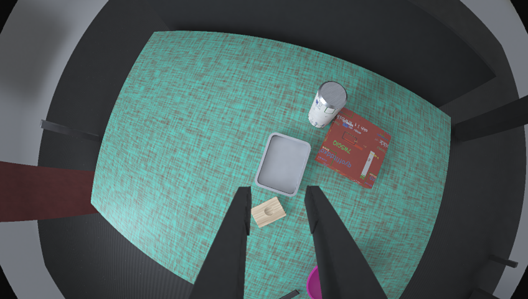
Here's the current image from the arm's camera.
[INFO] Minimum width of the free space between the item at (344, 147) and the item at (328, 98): 0.7 cm
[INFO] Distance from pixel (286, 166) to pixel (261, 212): 11.7 cm
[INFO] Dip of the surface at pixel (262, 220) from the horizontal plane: 0°
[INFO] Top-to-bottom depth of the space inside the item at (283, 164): 1.5 cm
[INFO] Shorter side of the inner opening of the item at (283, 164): 8.4 cm
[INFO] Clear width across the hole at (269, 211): 2.1 cm
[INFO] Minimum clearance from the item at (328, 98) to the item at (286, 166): 4.5 cm
